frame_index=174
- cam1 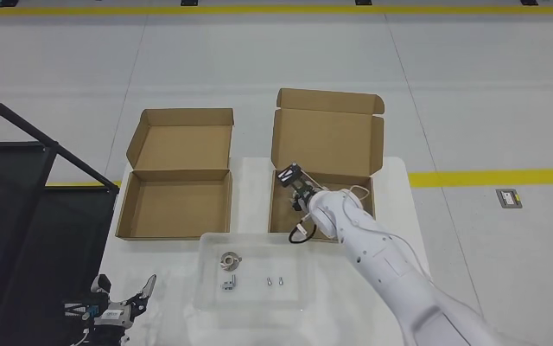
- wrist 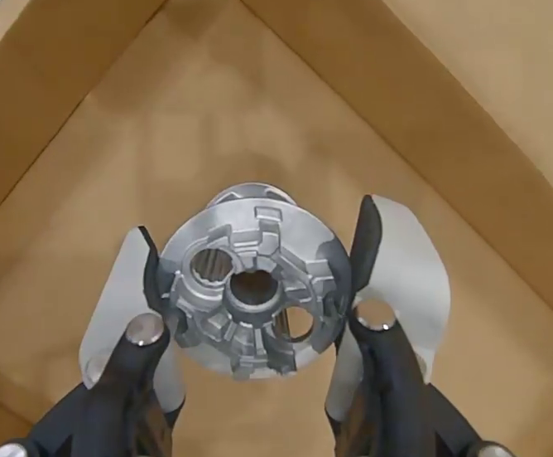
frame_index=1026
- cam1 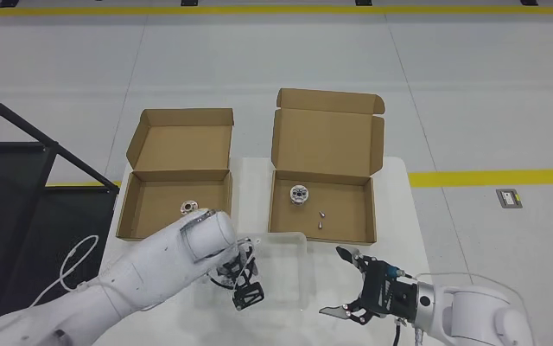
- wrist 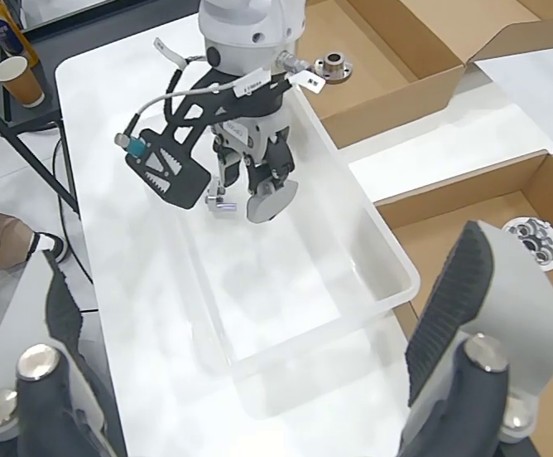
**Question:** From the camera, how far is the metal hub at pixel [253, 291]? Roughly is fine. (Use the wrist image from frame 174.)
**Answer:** 11 cm

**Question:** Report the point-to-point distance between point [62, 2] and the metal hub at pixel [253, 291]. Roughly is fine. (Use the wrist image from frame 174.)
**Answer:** 10 cm

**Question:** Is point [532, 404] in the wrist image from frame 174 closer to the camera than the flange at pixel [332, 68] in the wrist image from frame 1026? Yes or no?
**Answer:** Yes

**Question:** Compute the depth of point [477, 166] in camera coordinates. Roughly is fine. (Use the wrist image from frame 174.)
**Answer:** 15 cm

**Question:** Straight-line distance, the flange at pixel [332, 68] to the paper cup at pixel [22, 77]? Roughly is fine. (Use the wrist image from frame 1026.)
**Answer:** 66 cm

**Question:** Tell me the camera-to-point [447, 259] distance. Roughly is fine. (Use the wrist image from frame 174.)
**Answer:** 20 cm

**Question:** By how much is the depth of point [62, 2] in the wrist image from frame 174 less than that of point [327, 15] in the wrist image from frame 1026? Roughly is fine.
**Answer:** 53 cm

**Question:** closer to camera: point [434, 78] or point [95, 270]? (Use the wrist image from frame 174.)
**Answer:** Point [434, 78]

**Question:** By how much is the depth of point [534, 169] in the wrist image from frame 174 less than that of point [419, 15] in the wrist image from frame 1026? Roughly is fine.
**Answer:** 41 cm

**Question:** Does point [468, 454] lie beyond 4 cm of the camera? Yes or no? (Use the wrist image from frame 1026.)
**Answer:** Yes

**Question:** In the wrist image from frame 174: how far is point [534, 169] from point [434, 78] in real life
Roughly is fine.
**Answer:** 5 cm

